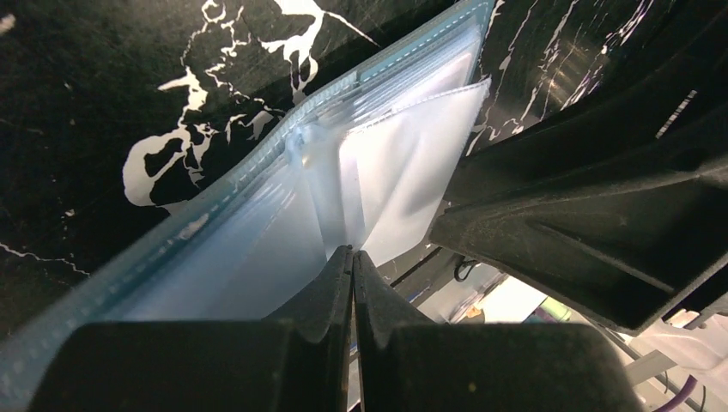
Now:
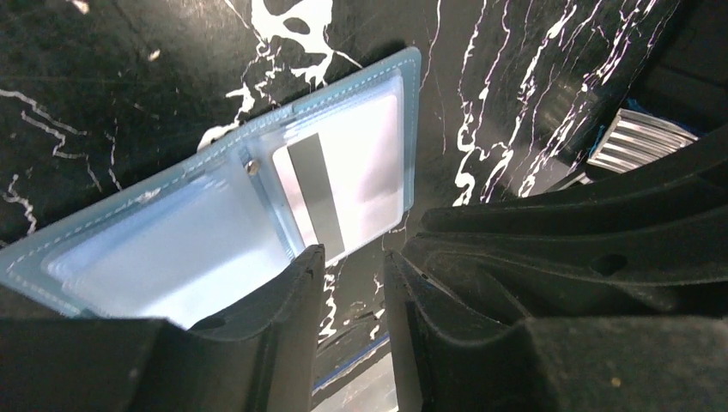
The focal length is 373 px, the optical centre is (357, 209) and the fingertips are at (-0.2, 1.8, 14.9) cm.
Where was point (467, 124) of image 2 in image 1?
[483, 100]
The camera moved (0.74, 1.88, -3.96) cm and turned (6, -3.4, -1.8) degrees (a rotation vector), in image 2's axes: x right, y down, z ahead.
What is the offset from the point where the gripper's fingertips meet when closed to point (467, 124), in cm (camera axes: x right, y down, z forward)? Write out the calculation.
Match in image 1: (483, 100)
Lens distortion: small
Without the rotation = (483, 100) rotated by (-6, 3.4, 1.8) degrees = (508, 144)
Disparity in x = 508 - 467 = 41 px
Pixels from centre = 508 - 357 = 151 px
Depth = (focal length * move right - pixels from centre * move ahead) / disparity = (373 * 0.74 - 151 * (-3.96)) / 41 = (276.02 - (-597.96)) / 41 = 873.98 / 41 = 21.3 cm
Right of the camera = (x - centre x) * depth / focal length = (467 - 357) * 21.3 / 373 = 6.3 cm
Down from the camera = (y - centre y) * depth / focal length = (124 - 209) * 21.3 / 373 = -4.9 cm
From the fingertips = (right, down, depth) - fingertips = (6.3, -4.9, 21.3) - (-0.2, 1.8, 14.9) = (6.5, -6.7, 6.4) cm
Between the fingers? no
